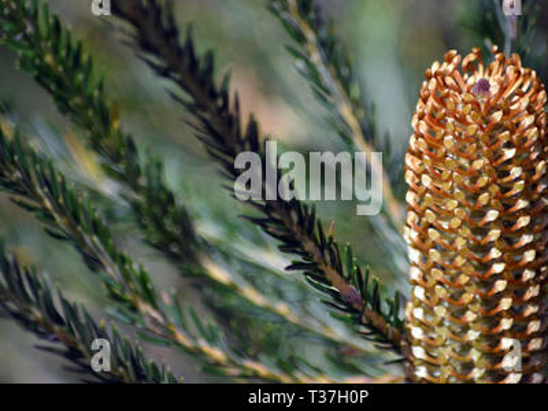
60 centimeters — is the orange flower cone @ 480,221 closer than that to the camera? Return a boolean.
True
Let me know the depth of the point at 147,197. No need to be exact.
The distance between the lens and the point at 147,197 is 38 centimeters.
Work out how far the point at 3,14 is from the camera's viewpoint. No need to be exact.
The camera's distance to the point at 3,14 comes out to 35 centimeters.
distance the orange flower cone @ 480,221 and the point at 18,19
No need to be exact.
The 3D distance between the orange flower cone @ 480,221 and the point at 18,19 comes to 18 centimeters.
